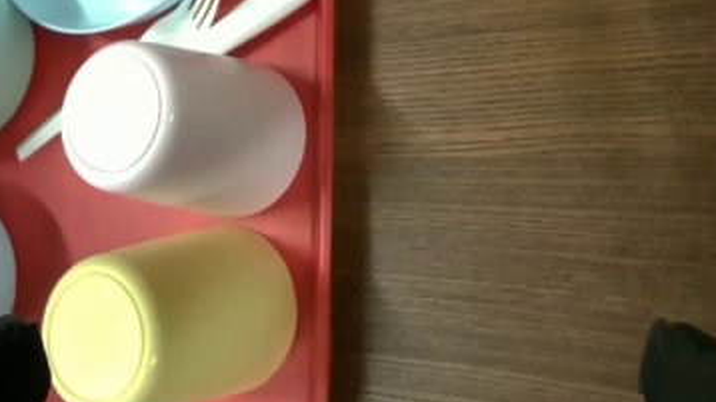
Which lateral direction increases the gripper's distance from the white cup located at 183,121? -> right
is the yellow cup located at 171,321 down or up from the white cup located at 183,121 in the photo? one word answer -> down
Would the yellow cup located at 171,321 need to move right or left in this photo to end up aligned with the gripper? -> right
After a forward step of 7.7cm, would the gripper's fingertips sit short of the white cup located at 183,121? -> Yes
